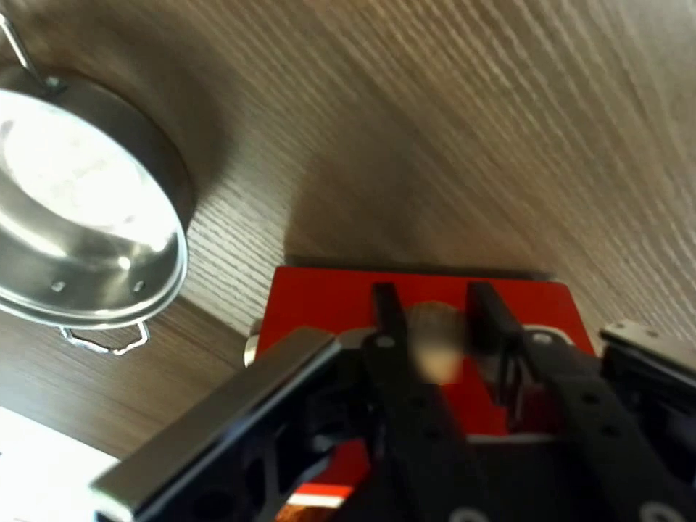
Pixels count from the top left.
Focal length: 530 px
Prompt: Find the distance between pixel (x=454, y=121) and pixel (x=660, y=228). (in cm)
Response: 8.8 cm

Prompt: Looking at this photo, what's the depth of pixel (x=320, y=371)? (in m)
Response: 0.114 m

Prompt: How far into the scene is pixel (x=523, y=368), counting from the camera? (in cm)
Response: 11.7 cm

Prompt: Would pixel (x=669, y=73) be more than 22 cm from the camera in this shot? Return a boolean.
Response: false

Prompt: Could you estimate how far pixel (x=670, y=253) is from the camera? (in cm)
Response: 19.9 cm

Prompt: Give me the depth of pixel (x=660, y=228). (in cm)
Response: 19.2 cm

